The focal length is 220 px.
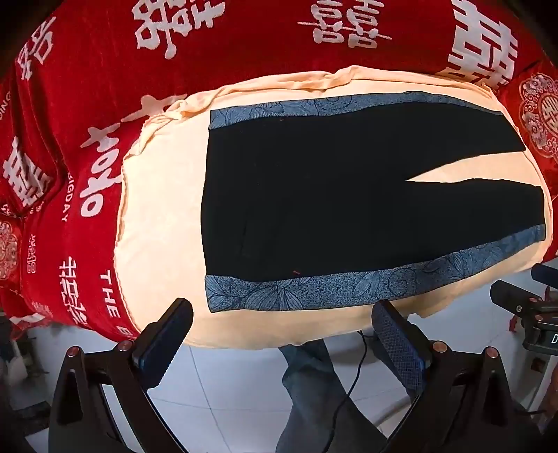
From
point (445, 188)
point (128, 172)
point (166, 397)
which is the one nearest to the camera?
point (445, 188)

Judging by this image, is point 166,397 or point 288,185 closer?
point 288,185

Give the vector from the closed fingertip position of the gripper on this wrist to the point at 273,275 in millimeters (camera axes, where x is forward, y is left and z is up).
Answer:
(163, 7, -17)

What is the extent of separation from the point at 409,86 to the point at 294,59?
276 mm

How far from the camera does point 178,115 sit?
15.23 inches

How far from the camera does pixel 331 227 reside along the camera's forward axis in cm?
29.5

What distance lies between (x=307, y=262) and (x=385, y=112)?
325mm

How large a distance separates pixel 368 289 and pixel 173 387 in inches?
42.92

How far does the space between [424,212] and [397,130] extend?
163 mm

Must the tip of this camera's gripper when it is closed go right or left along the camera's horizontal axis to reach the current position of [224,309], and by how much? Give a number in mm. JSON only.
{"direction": "left", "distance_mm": 81}

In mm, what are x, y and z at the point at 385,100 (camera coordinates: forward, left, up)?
(333, -215, 280)

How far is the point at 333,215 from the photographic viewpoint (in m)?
0.298

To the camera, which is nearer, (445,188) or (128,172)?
(445,188)

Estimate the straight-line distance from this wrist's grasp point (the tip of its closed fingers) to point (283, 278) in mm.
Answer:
163

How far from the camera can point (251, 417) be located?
753mm

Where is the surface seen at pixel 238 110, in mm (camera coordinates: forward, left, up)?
(353, 79, 242)

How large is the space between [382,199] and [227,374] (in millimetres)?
925

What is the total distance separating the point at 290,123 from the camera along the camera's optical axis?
346 millimetres

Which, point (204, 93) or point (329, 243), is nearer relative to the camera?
point (329, 243)

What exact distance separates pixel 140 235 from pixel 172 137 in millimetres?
218

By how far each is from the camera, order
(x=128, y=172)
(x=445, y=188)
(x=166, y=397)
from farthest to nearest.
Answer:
1. (x=166, y=397)
2. (x=128, y=172)
3. (x=445, y=188)

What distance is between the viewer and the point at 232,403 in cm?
77.6

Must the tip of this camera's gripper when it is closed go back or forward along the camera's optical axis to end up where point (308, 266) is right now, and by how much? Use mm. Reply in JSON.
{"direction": "forward", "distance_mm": 161}

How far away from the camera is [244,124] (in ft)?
1.143

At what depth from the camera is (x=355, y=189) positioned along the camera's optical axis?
30.4cm

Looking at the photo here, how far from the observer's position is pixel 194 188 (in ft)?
1.140

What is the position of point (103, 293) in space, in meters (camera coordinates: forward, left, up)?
(0.352, 0.400, -0.128)
